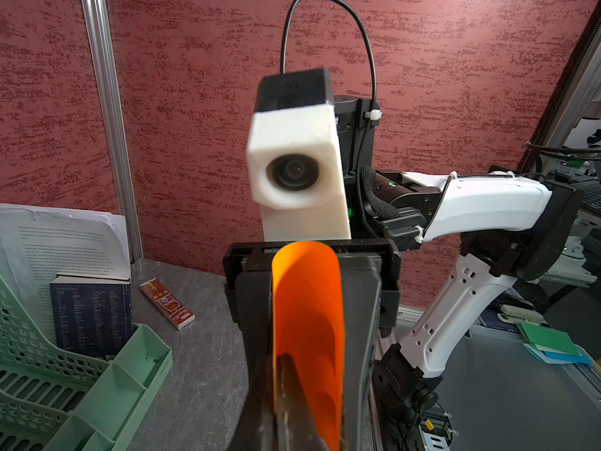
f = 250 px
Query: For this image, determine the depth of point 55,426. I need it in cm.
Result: 35.8 cm
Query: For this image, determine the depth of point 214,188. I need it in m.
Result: 0.707 m
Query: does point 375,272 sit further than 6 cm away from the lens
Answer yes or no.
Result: yes
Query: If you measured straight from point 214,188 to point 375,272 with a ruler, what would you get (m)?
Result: 0.657 m
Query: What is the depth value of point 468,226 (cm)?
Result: 30.1 cm
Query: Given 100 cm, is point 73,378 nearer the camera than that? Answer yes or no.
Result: yes
